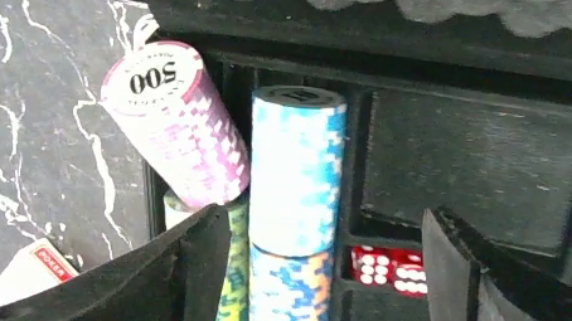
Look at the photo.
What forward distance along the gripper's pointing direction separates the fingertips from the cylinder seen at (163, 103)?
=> 6.0cm in the pointing direction.
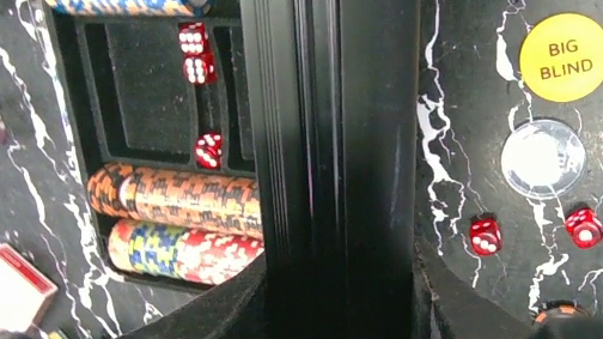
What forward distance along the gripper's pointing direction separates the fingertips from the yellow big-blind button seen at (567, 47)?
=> 16.0cm in the pointing direction.
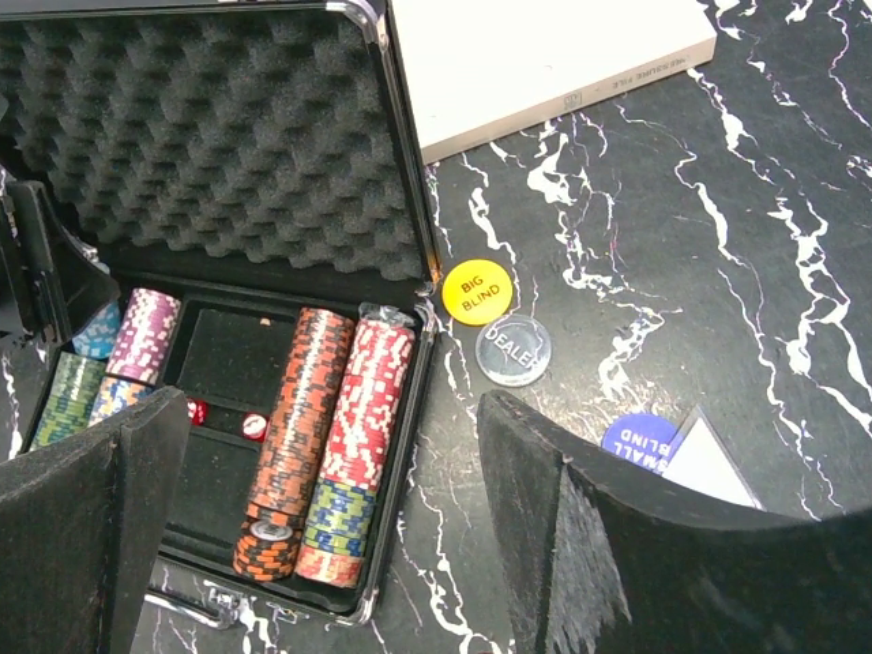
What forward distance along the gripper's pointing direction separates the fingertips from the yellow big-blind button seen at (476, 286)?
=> 21.2cm in the pointing direction.
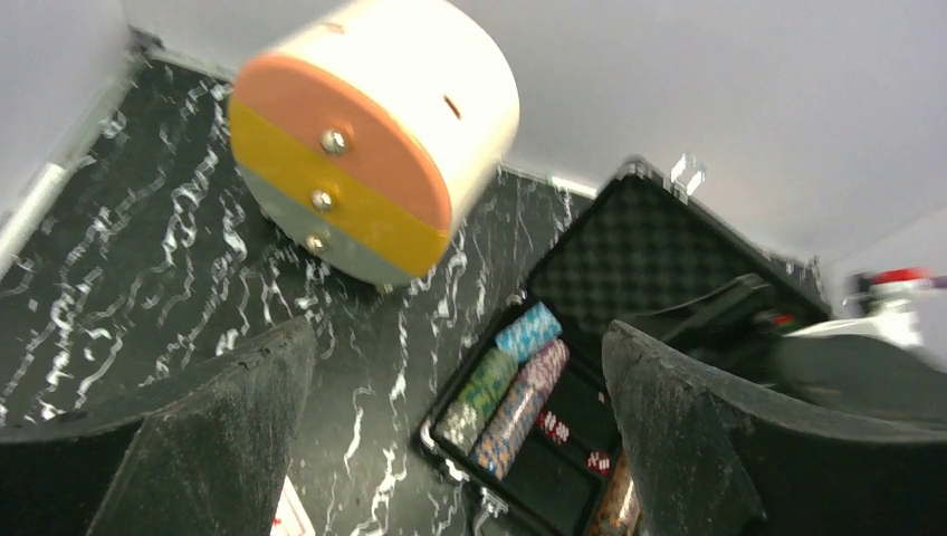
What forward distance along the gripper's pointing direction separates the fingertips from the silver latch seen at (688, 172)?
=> 27.3cm in the pointing direction.
